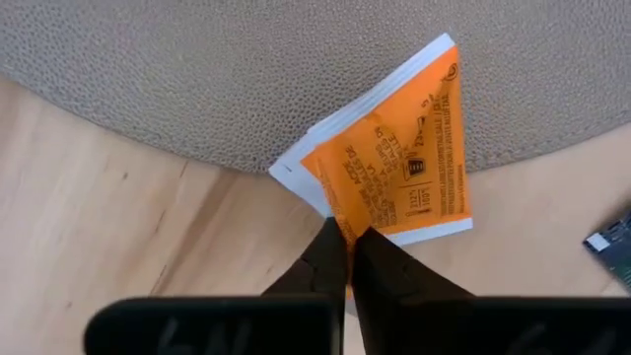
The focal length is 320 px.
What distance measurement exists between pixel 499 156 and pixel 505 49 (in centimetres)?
3.1

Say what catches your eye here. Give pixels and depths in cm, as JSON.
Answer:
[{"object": "orange tea packet", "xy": [404, 177], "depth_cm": 9.9}]

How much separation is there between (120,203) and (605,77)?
0.506ft

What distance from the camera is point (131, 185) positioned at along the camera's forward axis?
0.336 ft

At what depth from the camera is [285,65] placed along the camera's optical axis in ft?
0.305

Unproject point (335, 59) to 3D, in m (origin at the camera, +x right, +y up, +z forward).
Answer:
(0.005, 0.035, 0.093)

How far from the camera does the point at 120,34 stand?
3.59 inches

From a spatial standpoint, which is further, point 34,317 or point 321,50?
point 34,317

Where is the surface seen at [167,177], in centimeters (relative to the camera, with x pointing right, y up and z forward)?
(-4.8, 0.1, 10.2)

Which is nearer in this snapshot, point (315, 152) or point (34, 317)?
point (315, 152)

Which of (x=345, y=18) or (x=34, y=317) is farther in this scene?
(x=34, y=317)

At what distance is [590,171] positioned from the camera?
0.100 metres

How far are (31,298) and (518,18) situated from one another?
182mm

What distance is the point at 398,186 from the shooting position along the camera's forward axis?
0.100 m

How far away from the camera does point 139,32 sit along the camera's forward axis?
0.091 m

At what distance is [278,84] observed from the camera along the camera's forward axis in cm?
9.4

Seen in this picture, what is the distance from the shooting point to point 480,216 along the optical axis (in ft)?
0.338
